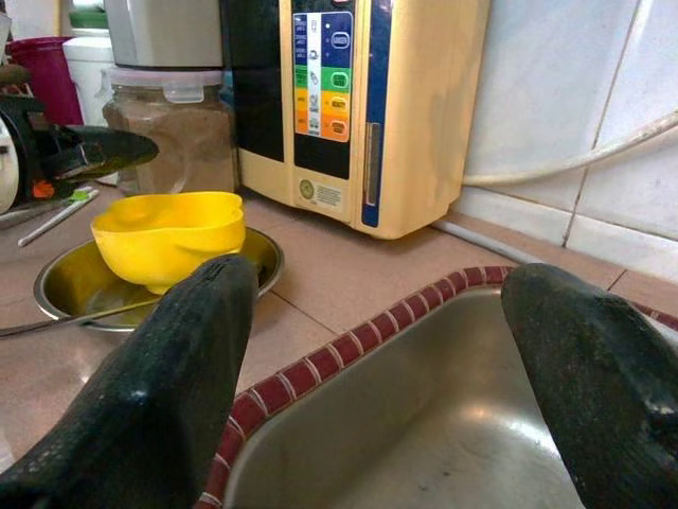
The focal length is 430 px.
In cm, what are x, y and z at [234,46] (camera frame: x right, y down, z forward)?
(-10.6, -20.9, 43.1)

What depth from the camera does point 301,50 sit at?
0.363 meters

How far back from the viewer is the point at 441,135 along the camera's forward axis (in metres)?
0.368

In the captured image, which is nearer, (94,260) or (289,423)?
(289,423)

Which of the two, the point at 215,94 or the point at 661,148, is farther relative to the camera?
the point at 215,94

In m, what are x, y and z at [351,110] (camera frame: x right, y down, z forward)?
(0.011, -0.114, 0.347)

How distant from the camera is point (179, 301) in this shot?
7.2cm

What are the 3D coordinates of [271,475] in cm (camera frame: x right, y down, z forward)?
(-3.6, 12.5, 23.3)

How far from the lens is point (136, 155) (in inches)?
11.45

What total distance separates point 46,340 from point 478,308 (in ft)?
1.053

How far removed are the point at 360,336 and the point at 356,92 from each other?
192 millimetres

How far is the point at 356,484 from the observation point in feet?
1.051

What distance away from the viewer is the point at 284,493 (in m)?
0.249

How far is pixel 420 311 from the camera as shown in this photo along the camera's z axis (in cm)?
32.4

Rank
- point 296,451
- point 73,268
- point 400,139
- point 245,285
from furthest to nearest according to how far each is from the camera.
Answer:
point 400,139 > point 73,268 > point 296,451 > point 245,285

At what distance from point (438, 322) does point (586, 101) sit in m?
0.240

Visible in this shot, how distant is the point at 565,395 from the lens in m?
0.076

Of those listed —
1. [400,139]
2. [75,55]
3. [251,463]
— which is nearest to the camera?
[251,463]

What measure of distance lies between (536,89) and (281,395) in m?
0.360

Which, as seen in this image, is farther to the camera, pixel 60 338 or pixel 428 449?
pixel 428 449

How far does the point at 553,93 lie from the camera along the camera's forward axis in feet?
1.279

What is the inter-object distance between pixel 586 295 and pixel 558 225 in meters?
0.385

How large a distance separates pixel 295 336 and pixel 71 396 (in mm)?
129
